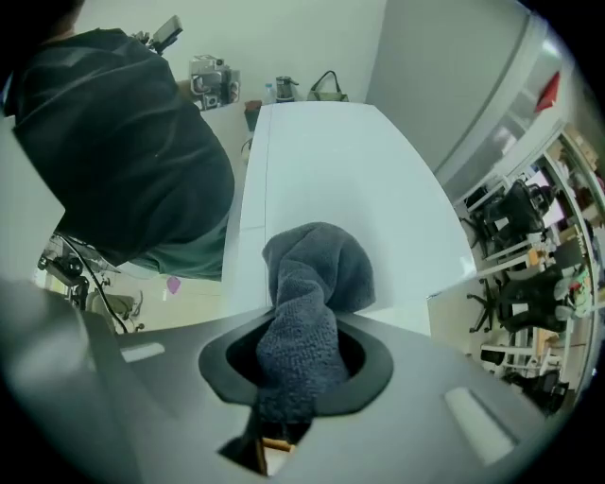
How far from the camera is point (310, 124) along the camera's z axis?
210mm

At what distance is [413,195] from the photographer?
0.509ft

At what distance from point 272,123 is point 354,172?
180 millimetres

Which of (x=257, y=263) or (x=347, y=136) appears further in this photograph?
(x=347, y=136)

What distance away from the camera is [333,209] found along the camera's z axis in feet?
0.496

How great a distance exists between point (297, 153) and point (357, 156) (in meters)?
0.085

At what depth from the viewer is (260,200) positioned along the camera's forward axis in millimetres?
159

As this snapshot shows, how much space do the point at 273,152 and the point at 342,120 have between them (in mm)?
158

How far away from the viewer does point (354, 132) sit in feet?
0.656

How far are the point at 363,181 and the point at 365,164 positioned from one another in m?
0.032

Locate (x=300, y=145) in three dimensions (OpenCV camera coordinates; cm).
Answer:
(-0.2, -13.7, 18.5)

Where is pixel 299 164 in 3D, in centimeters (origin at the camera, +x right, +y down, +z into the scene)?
(-0.3, -9.7, 17.0)

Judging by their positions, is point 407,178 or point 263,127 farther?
point 263,127

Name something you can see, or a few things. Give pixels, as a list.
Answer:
- dark grey cloth [318,273]

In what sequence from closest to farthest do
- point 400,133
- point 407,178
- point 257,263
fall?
point 257,263
point 407,178
point 400,133

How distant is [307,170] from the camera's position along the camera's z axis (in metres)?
0.168

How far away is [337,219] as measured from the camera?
0.149 metres

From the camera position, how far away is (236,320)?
0.243ft
